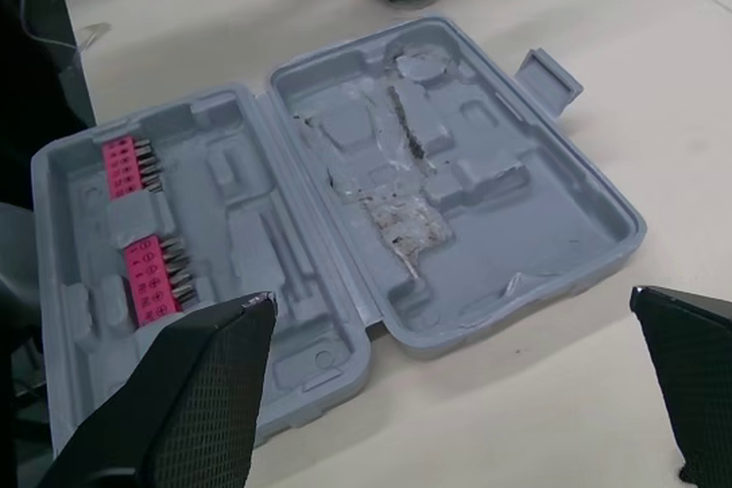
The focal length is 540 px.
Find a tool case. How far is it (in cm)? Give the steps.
Pixel: (399, 186)
Endpoints: (44, 328), (579, 151)
Size in the image = √((579 − 44)² + (328 − 151)²) = 564 px
Real size ≈ 25.2 cm
Distance = focal length × real size / size in the image = 540 × 25.2 / 564 = 24.1 cm
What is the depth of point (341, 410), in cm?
20.8
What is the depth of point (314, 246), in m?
0.241
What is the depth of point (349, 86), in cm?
31.2
